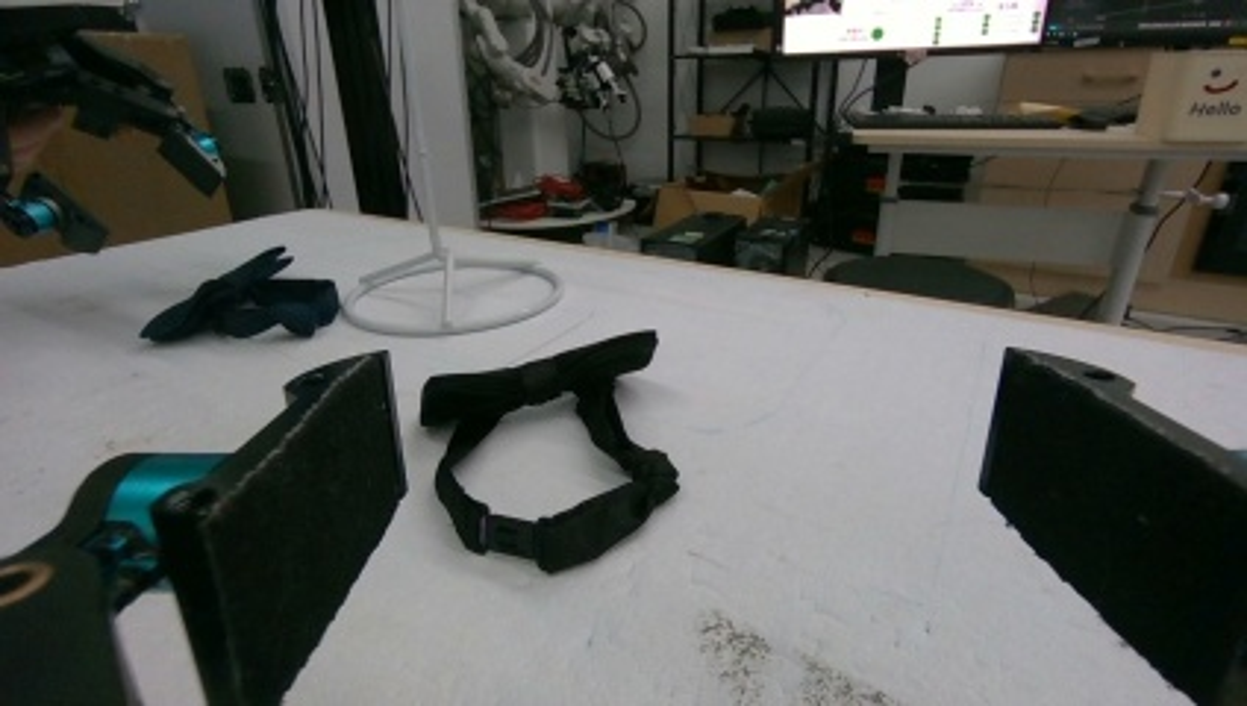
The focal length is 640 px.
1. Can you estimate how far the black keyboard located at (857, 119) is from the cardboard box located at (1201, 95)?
59 cm
